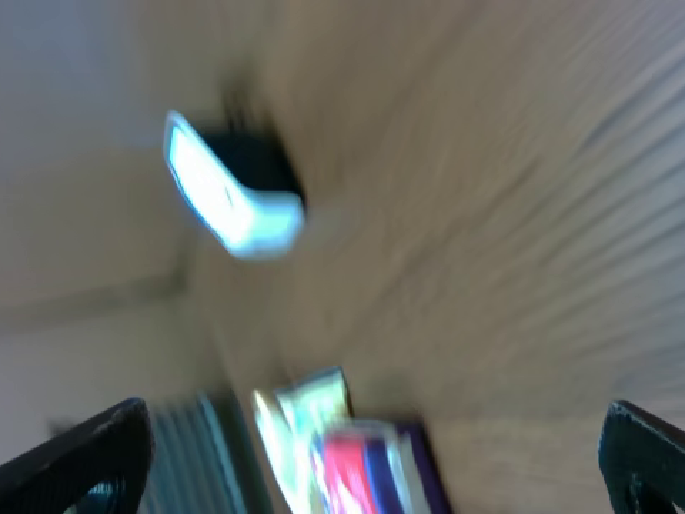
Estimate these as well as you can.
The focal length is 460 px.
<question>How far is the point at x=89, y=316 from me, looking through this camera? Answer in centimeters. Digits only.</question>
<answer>95.8</answer>
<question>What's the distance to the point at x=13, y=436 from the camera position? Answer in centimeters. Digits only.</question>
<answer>84.9</answer>
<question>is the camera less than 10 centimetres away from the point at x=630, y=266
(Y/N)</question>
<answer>N</answer>
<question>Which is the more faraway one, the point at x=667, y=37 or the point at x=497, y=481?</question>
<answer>point at x=497, y=481</answer>
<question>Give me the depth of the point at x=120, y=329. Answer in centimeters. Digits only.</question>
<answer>97.5</answer>
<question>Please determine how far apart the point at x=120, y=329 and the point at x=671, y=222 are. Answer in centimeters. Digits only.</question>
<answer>100.5</answer>
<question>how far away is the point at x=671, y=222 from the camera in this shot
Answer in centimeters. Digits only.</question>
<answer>16.5</answer>
